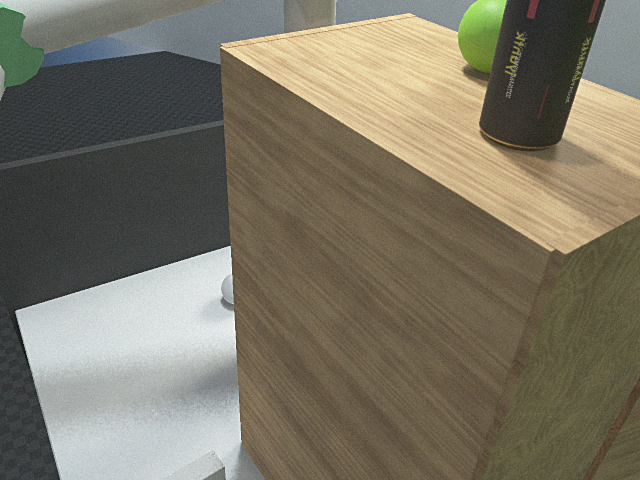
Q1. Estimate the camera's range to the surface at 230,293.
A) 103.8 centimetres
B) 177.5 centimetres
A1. A

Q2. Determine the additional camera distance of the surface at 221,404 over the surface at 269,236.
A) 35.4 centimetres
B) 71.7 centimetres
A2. A

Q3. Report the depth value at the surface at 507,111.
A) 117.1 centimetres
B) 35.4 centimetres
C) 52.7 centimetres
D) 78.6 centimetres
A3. B

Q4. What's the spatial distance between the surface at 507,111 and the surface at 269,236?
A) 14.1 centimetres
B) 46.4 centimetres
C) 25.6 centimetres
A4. C

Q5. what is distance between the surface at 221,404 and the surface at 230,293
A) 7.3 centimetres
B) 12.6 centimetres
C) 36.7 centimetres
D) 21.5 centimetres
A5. D

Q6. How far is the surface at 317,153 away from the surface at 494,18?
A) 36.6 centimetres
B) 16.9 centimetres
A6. B

